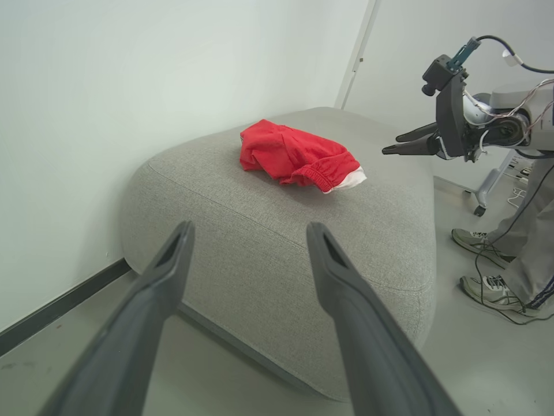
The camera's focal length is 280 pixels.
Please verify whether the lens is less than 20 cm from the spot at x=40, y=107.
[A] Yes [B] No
B
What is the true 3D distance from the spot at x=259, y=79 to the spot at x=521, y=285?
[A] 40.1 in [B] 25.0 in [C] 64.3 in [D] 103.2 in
A
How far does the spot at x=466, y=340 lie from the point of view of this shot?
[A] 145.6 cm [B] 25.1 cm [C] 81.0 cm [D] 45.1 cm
C
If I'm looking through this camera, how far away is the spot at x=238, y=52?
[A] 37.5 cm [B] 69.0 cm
B
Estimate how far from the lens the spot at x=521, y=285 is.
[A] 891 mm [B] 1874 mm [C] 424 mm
A
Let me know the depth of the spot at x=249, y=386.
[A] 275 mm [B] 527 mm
B
